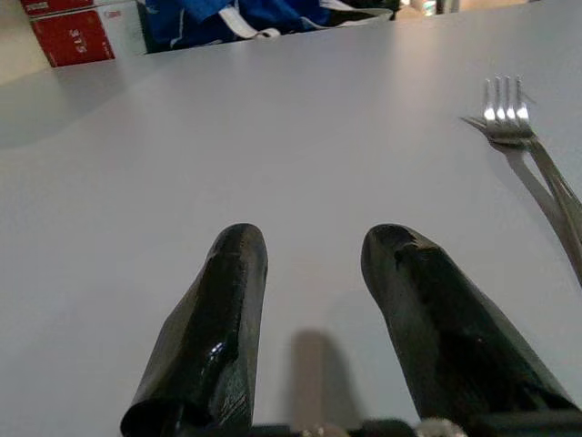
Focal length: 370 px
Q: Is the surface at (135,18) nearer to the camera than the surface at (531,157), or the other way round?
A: Closer: the surface at (531,157)
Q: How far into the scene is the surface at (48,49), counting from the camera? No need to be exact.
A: Close to 75 centimetres.
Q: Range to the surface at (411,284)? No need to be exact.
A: I'd say 7 centimetres.
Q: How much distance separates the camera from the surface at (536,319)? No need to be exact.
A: Approximately 12 centimetres.
